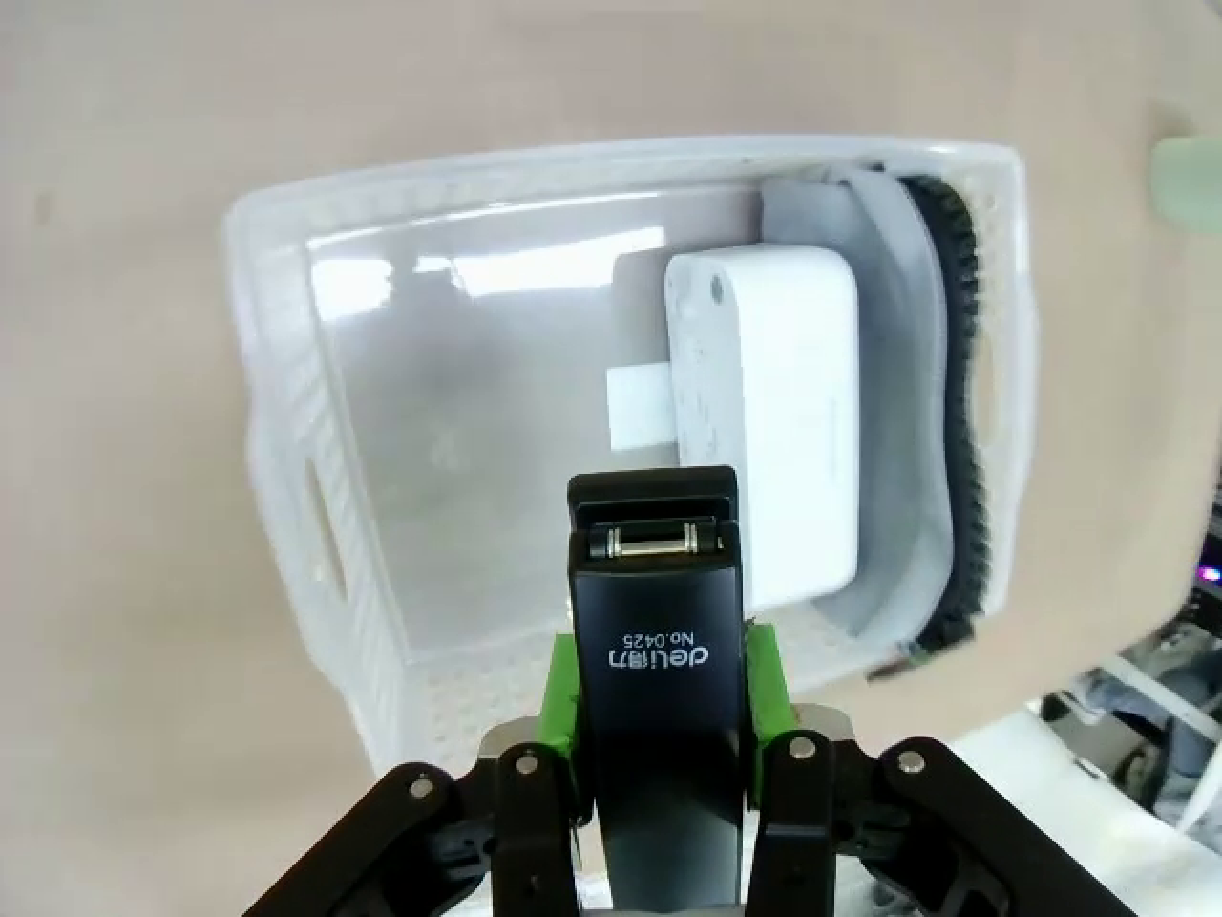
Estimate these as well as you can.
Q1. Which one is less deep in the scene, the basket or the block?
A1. the basket

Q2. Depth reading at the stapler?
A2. ~11.4 cm

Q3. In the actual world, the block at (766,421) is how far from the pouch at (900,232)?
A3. ~8.0 cm

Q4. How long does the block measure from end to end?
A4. ~13.2 cm

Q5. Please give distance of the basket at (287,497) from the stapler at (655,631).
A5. ~13.2 cm

